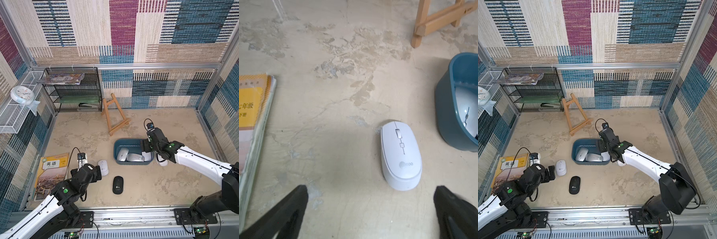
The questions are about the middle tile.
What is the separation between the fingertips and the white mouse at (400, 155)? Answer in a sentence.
The Euclidean distance from the gripper fingertips to the white mouse at (400, 155) is 10.3 centimetres.

